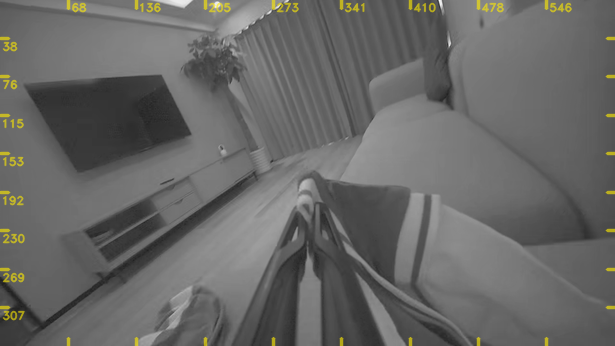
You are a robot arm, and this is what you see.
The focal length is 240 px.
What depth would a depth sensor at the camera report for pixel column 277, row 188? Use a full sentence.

The camera is separated from pixel column 277, row 188 by 2.53 meters.

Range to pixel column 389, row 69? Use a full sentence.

Pixel column 389, row 69 has a depth from the camera of 3.14 meters.

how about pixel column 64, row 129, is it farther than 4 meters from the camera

No

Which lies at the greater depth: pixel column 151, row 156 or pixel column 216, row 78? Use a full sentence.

In this photo, of pixel column 151, row 156 and pixel column 216, row 78, the more distant one is pixel column 216, row 78.

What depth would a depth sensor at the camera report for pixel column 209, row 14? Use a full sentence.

Pixel column 209, row 14 lies at roughly 3.34 meters from the camera.

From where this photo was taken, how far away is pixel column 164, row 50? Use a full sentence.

The camera is separated from pixel column 164, row 50 by 2.80 meters.

